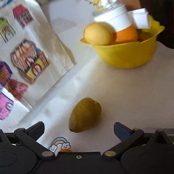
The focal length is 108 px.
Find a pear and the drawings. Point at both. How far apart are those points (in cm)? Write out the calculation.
Pear: at (85, 115), depth ≈ 18.0 cm
Drawings: at (6, 70), depth ≈ 20.4 cm
Difference across the image ≈ 20.4 cm
Depth difference = 20.4 - 18.0 = 2.4 cm
Distance = sqrt(difference across the image^2 + depth difference^2) = sqrt(20.4^2 + 2.4^2) = 20.5 cm
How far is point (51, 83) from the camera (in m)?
0.294
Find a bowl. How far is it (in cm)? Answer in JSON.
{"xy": [125, 54], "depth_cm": 18.9}
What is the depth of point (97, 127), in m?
0.206
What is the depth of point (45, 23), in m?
0.211
